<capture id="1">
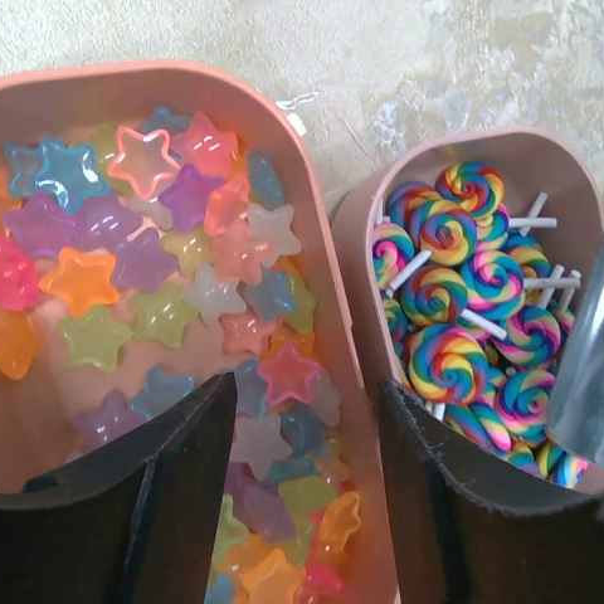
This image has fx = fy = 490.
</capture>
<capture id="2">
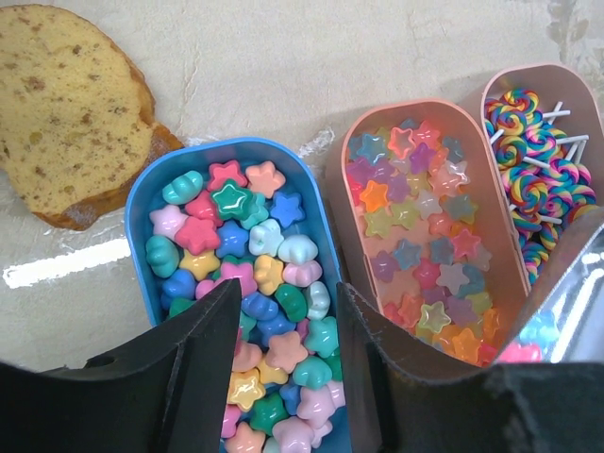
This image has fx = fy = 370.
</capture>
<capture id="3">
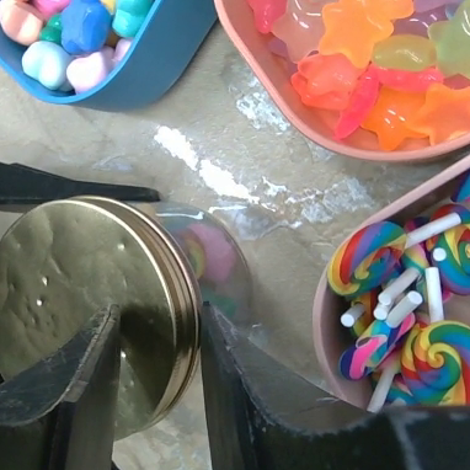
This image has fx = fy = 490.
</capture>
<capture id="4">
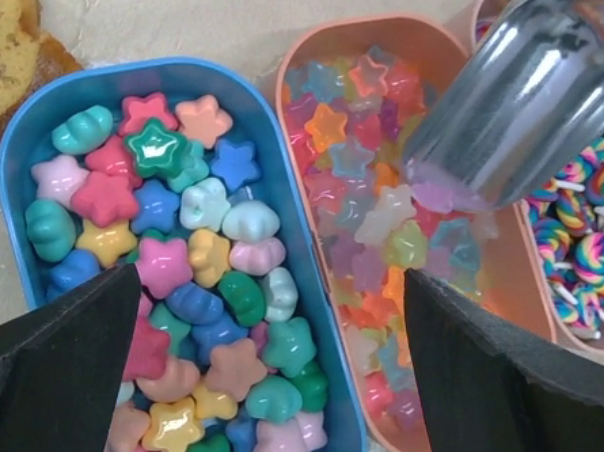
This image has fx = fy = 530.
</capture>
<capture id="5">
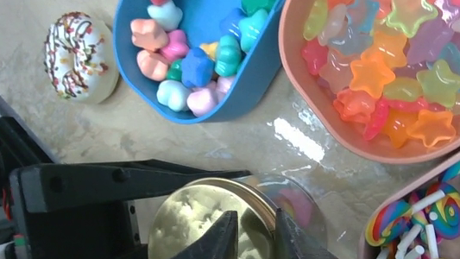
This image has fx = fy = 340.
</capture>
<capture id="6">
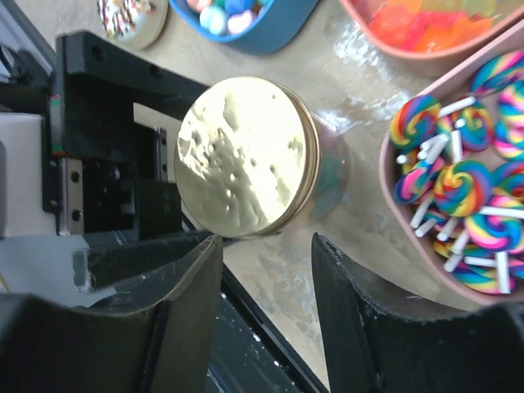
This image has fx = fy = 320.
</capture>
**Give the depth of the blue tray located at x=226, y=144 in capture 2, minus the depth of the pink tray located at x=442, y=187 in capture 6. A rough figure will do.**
5 centimeters

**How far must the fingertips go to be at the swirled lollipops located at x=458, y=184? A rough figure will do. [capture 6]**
9 centimeters

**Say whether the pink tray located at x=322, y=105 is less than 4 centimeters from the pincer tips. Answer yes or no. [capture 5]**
no

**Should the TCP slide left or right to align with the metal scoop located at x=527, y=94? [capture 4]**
right

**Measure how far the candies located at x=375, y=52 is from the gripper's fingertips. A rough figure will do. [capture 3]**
10 centimeters

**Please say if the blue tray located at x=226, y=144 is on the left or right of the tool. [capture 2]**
left

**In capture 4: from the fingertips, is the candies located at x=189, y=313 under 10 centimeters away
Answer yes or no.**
yes

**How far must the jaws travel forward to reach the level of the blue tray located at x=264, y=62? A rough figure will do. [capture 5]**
8 centimeters

